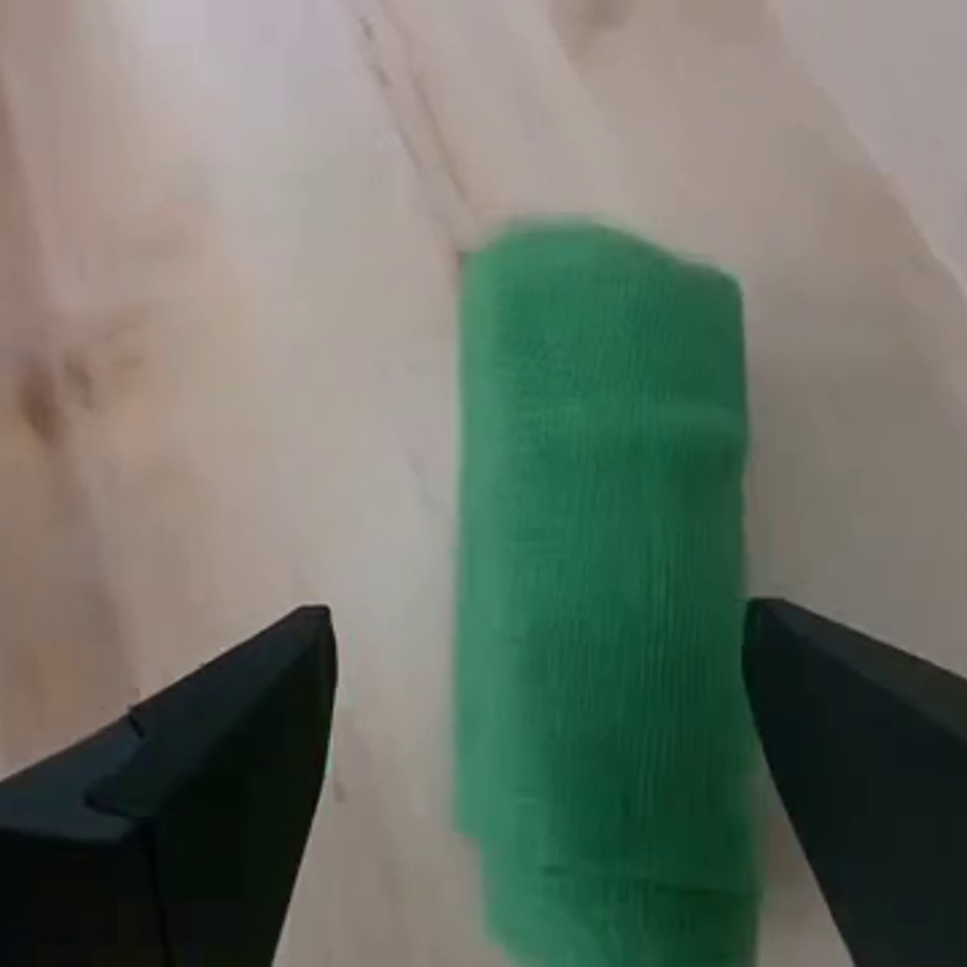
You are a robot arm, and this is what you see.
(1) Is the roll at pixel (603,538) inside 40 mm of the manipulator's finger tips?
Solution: Yes
